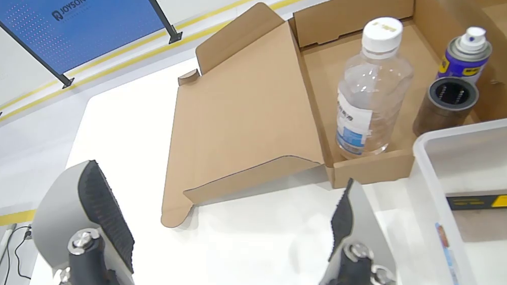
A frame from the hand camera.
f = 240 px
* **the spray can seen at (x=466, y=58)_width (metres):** 0.046
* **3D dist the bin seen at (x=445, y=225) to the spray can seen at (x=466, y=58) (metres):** 0.197
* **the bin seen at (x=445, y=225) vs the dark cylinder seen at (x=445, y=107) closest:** bin
